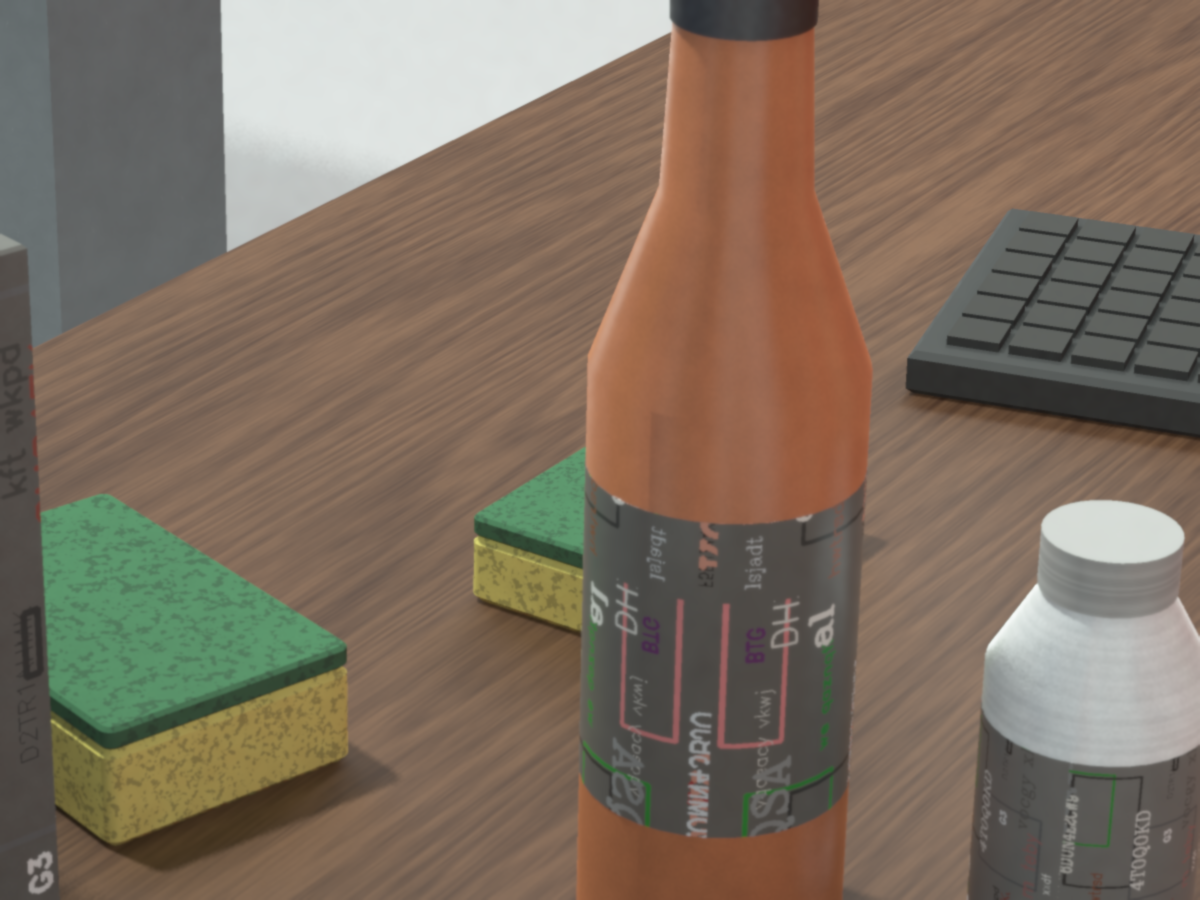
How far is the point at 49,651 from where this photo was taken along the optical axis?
860 mm

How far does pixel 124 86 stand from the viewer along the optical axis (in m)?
2.581

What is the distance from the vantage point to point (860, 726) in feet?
2.955

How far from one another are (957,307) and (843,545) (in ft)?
1.192

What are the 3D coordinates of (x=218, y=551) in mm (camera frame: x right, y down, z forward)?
(-104, 28, 981)

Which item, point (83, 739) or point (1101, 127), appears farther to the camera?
point (1101, 127)

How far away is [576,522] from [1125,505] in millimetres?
207

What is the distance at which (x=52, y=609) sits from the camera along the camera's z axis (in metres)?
0.879

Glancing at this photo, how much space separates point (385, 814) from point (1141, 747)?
194 millimetres

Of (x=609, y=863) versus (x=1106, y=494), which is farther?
(x=1106, y=494)

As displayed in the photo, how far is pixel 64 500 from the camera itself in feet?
3.305

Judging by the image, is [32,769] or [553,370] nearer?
[32,769]

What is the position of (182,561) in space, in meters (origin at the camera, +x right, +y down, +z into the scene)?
(-0.105, 0.028, 0.904)

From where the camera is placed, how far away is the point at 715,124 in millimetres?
722

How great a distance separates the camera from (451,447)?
1.044 m

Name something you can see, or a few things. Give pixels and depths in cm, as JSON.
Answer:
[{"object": "sponge", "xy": [174, 676], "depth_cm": 85.0}]

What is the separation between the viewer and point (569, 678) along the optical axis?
0.920 metres

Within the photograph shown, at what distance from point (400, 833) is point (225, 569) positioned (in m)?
0.092
